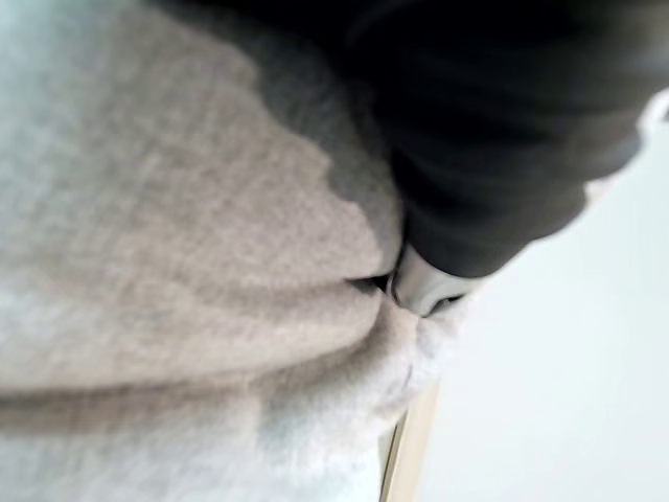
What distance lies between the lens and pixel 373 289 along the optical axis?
0.084 metres

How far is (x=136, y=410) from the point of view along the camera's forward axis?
0.223 ft

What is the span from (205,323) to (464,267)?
5.8 centimetres

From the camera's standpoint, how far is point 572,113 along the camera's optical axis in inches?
1.97

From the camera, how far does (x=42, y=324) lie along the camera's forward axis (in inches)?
2.21

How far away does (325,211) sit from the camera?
0.071 meters

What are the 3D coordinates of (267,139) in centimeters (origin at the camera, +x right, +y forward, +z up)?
(-1.5, 6.5, 2.4)

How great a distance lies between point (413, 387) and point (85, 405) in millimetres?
82

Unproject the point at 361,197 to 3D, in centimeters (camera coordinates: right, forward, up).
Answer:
(0.4, 7.1, 1.4)

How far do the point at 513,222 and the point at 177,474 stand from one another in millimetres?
91

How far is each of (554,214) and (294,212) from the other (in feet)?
0.173

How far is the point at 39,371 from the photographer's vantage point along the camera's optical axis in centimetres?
5.9

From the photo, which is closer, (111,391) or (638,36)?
(638,36)

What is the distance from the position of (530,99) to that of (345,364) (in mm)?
70

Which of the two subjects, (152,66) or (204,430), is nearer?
(152,66)

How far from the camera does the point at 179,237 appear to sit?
0.065m

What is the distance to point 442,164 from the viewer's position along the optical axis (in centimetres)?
5.9

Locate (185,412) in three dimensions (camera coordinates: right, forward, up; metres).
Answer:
(-0.036, 0.072, -0.035)

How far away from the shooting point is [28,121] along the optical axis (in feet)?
0.165
